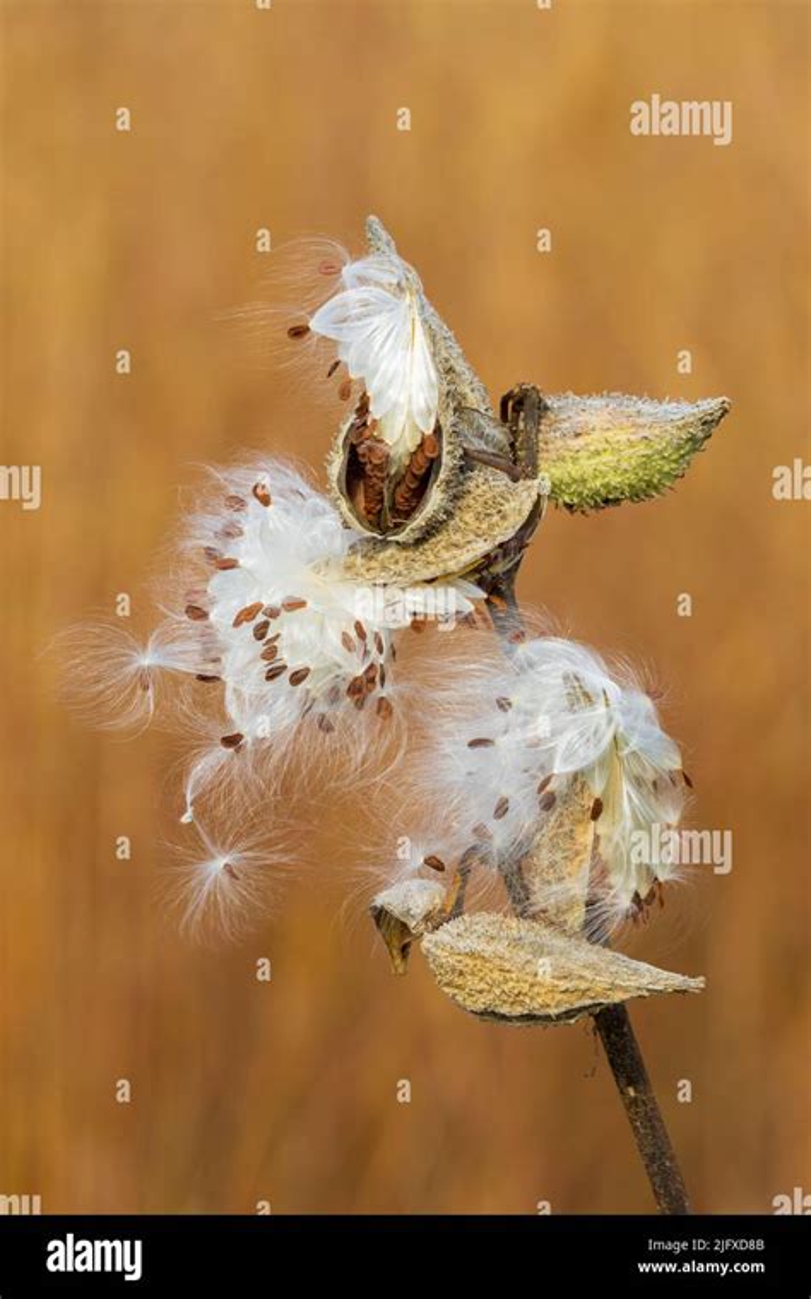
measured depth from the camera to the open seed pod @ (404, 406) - 934 mm.
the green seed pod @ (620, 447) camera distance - 941 mm.
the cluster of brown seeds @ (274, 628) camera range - 950 mm.
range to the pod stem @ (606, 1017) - 935 mm.
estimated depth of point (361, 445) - 944 mm.
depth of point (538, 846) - 946 mm.
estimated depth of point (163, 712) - 997 mm.
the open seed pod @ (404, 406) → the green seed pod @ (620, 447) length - 81 mm.
